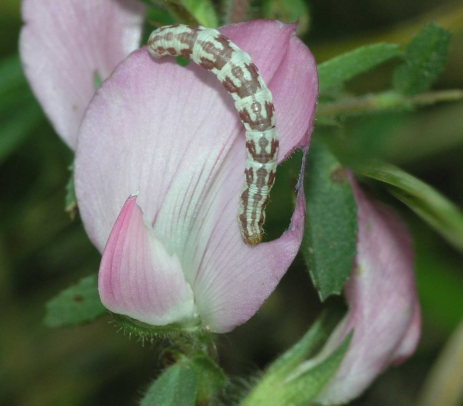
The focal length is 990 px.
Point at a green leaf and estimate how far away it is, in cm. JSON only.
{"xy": [328, 222], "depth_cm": 5.8}
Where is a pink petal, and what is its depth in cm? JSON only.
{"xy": [191, 169], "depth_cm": 5.2}
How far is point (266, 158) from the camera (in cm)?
5.0
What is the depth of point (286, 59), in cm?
5.0
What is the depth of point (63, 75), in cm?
5.8
